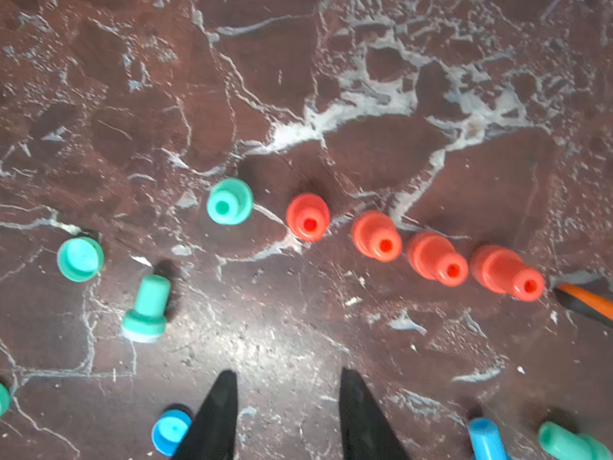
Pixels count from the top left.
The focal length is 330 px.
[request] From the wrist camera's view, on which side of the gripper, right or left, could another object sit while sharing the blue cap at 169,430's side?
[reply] Left
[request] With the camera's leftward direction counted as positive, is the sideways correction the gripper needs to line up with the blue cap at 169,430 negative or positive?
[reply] Positive
